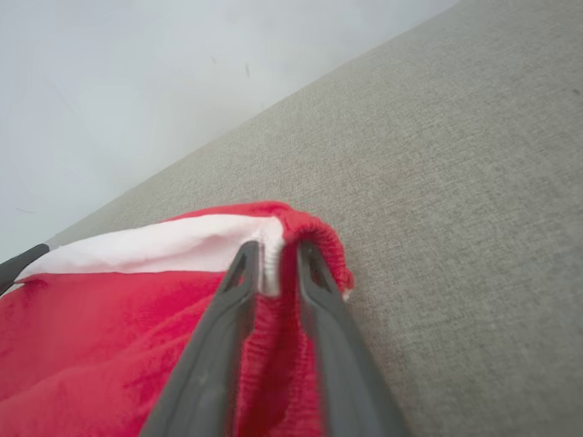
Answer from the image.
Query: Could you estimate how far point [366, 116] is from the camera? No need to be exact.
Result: About 18 cm
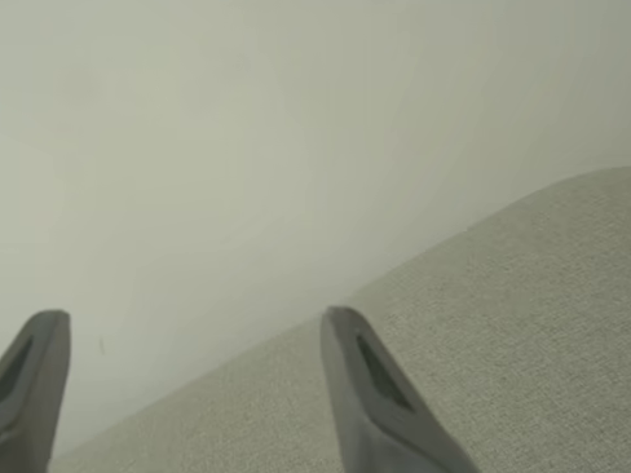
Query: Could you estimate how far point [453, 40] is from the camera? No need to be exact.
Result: About 56 cm
